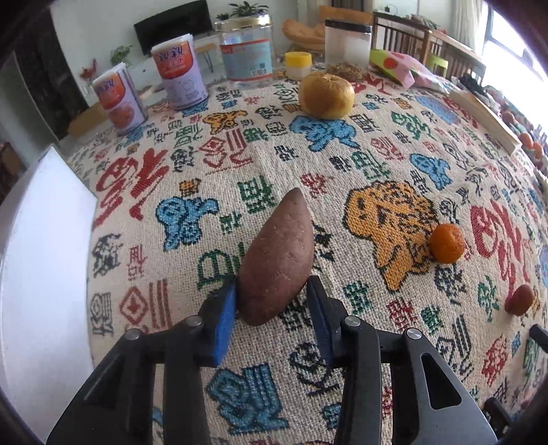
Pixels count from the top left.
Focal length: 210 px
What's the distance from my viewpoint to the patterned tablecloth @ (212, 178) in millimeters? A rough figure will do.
The patterned tablecloth @ (212, 178) sits about 186 mm away.
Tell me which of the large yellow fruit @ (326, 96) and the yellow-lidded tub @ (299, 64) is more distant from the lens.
The yellow-lidded tub, by depth.
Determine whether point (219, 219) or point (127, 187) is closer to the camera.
Point (219, 219) is closest.
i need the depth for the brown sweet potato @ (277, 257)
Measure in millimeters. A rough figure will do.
It's roughly 106 mm from the lens.
